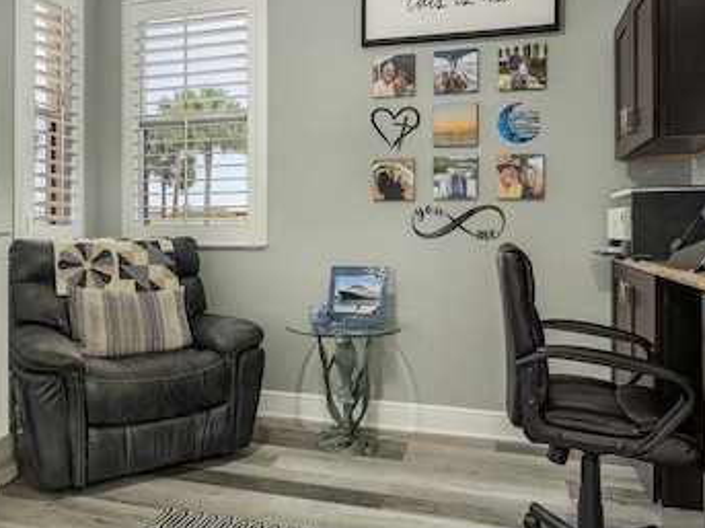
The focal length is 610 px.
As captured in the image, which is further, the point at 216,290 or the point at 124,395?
the point at 216,290

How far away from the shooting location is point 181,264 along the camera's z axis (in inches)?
130

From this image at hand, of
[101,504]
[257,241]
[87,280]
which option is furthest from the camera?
[257,241]

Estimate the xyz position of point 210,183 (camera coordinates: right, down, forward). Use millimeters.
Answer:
(-858, -483, 3550)

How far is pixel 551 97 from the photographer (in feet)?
10.2

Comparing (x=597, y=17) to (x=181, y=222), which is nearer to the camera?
(x=597, y=17)

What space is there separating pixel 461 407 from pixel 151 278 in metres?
1.76

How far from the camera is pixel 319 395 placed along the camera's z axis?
348cm

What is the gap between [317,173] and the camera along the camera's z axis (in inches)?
134

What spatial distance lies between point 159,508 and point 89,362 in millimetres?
655

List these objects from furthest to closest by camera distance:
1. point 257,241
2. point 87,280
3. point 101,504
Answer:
point 257,241, point 87,280, point 101,504

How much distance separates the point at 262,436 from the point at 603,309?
6.04 ft

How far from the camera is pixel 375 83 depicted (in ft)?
10.8

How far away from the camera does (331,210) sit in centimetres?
339

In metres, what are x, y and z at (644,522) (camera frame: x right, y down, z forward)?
(1.05, 0.93, 2.37)

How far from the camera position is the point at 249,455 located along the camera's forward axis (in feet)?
9.64

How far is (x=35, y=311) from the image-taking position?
2.79 meters

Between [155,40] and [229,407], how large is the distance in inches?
89.9

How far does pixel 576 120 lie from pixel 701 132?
2.99 feet

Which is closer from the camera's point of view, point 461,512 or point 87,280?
point 461,512

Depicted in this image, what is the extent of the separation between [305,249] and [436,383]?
1015mm

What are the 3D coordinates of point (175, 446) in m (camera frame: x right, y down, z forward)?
(-0.78, 0.79, 2.63)

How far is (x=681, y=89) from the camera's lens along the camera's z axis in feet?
7.21
